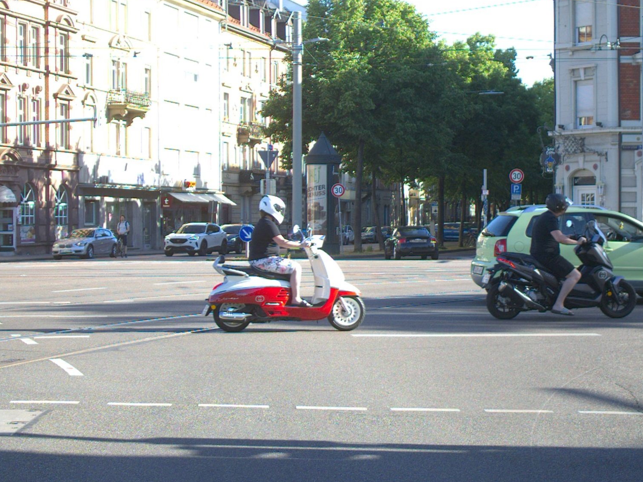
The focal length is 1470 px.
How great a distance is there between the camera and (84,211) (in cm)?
7600

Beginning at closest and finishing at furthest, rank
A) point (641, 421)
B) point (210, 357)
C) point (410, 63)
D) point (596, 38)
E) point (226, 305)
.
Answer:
point (641, 421) → point (210, 357) → point (226, 305) → point (596, 38) → point (410, 63)

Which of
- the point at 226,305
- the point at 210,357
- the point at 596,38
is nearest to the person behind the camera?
the point at 210,357

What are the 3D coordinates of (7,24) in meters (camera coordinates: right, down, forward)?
(-14.66, -10.07, 68.31)

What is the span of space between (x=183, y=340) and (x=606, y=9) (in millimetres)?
45303

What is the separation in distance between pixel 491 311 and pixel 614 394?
7437mm

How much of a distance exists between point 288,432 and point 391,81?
199 ft

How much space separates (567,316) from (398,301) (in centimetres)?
358

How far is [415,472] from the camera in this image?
8434mm

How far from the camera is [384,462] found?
8.68 metres

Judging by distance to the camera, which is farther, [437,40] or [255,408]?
[437,40]

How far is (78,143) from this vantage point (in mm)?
75423

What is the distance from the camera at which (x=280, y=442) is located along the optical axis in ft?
30.6

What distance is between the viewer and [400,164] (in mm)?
76468

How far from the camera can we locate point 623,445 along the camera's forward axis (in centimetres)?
953

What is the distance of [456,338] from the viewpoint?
16.8 m

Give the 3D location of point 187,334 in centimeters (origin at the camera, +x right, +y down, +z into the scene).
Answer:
(-154, 107, 1693)

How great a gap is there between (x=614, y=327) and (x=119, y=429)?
10.0 metres

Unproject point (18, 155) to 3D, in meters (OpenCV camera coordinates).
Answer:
(-14.19, -3.98, 68.41)

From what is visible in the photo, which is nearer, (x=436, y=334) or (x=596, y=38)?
(x=436, y=334)

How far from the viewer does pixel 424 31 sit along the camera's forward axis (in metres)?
68.8

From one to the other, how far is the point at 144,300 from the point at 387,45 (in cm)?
4613

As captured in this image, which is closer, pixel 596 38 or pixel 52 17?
pixel 596 38
